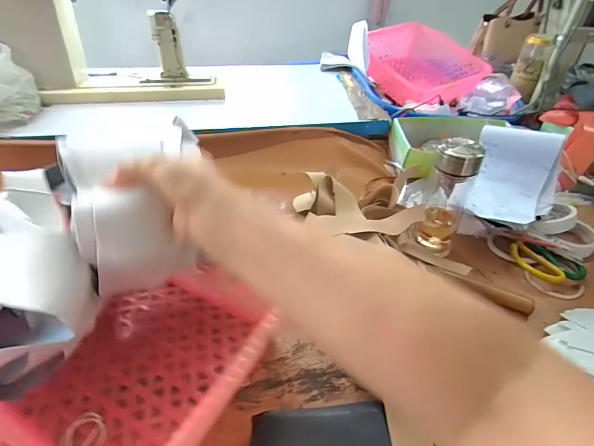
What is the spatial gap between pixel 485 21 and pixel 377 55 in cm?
36.0

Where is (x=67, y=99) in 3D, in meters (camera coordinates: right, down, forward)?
(-0.587, -0.315, 0.949)

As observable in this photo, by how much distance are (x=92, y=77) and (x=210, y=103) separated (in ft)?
1.232

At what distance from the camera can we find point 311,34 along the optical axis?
7.072ft

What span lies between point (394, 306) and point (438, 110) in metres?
1.013

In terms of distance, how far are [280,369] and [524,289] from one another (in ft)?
1.355

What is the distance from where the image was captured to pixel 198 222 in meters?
0.291

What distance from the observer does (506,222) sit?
61.1 centimetres

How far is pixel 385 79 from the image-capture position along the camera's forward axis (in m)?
1.258

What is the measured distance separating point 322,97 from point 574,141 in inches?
24.75

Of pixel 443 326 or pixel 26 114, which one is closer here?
pixel 443 326

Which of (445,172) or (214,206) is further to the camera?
(445,172)

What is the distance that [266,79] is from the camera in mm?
1133

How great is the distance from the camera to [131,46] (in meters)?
2.219

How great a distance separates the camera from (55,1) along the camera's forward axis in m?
0.889

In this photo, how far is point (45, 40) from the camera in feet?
2.978

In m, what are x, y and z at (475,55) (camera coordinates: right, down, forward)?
(0.603, -0.567, 1.253)

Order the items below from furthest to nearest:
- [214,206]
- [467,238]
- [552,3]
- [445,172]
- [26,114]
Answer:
[552,3] → [26,114] → [467,238] → [445,172] → [214,206]

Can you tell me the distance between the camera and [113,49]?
7.303 ft

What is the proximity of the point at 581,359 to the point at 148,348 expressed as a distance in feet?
1.834

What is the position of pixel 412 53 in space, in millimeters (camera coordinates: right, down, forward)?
(425, -626, 1369)

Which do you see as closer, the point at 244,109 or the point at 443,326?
the point at 443,326

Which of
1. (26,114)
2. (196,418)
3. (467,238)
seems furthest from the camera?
(26,114)
